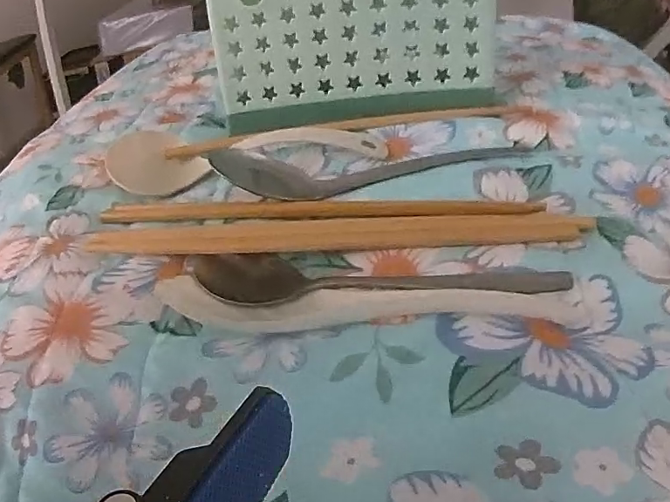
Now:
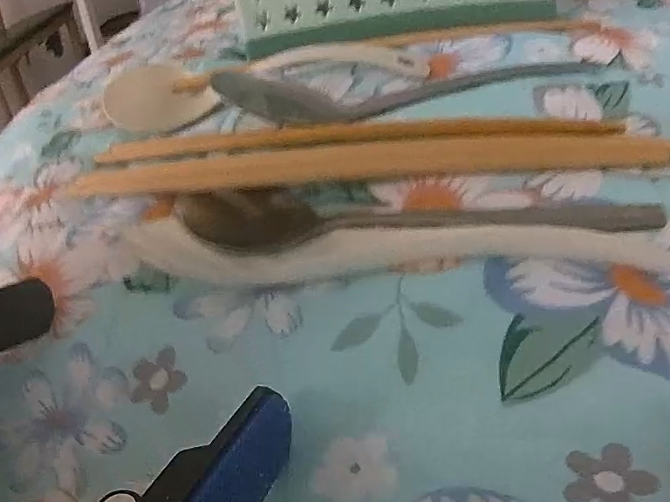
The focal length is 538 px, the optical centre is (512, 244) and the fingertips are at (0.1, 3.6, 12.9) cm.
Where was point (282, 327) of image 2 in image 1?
[291, 364]
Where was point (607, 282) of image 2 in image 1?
[526, 332]
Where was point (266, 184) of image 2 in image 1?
[261, 250]
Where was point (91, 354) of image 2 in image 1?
[132, 381]
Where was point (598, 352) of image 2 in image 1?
[517, 380]
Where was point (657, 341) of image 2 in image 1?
[560, 372]
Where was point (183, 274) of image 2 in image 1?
[205, 322]
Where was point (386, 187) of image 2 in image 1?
[357, 256]
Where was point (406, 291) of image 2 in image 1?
[381, 338]
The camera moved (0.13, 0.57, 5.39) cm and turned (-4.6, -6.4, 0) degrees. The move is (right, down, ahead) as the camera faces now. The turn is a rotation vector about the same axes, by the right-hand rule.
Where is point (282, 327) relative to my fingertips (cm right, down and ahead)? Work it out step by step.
Match in image 1: (291, 364)
Lens distortion: too large to triangulate
Depth ≈ 12.4 cm
Right of the camera ≈ -5.7 cm
Down from the camera ≈ 2.1 cm
From the fingertips = (right, down, depth) - fingertips = (-5.7, 2.1, 12.4) - (0.1, 3.6, 12.9) = (-5.8, -1.5, -0.5) cm
If I closed now, would that point be between the fingertips? no
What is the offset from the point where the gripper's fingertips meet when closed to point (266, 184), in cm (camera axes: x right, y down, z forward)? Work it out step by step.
Match in image 1: (261, 250)
Lens distortion: significant, but it mostly cancels in the depth
Without the rotation = (261, 250) rotated by (4.6, 6.4, 0) degrees = (330, 207)
Shift in x = 330 - 266 = 64 px
Pixels from centre = 330 - 512 = -182 px
Depth = (focal length · move right - pixels from centre · move ahead) / shift = (538 · 0.13 - (-182) · 5.39) / 64 = (69.94 - (-980.98)) / 64 = 1050.92 / 64 = 16.4 cm
Right of the camera ≈ -8.2 cm
Down from the camera ≈ -2.0 cm
From the fingertips = (right, down, depth) - fingertips = (-8.2, -2.0, 16.4) - (0.1, 3.6, 12.9) = (-8.3, -5.6, 3.5) cm
If I closed now, would that point be between the fingertips? no
